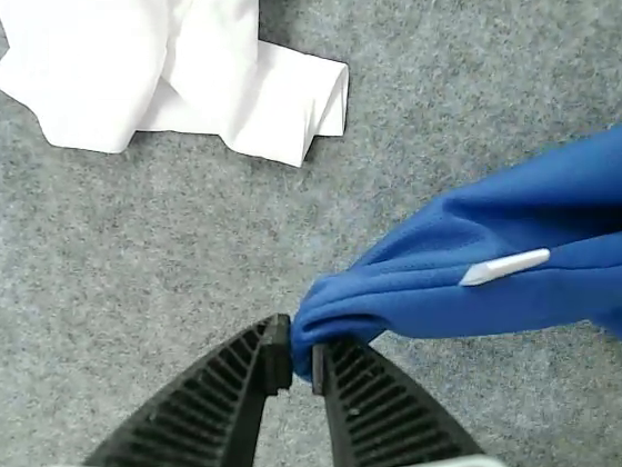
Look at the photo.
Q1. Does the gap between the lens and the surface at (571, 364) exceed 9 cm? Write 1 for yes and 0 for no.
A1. 1

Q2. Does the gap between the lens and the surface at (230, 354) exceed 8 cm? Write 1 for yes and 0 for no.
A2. 1

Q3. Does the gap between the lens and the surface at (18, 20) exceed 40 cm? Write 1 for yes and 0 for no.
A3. 0

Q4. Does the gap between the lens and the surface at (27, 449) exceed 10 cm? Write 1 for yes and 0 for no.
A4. 1

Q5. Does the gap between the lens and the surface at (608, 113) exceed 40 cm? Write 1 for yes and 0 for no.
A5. 0

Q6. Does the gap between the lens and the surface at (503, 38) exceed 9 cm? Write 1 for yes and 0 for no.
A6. 1

